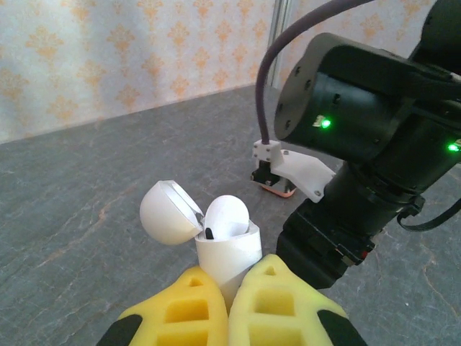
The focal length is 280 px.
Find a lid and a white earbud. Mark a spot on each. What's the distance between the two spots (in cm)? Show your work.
Lid: pixel (171, 218), depth ≈ 8.3 cm
White earbud: pixel (227, 215), depth ≈ 8.9 cm
Gap across the image ≈ 1.6 cm
Depth gap = 8.9 - 8.3 = 0.6 cm
Straight-line distance = √(gap across the image² + depth gap²) = √(1.6² + 0.6²) = 1.7 cm
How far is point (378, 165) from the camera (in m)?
0.20
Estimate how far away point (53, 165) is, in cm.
47.9
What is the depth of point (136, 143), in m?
0.56
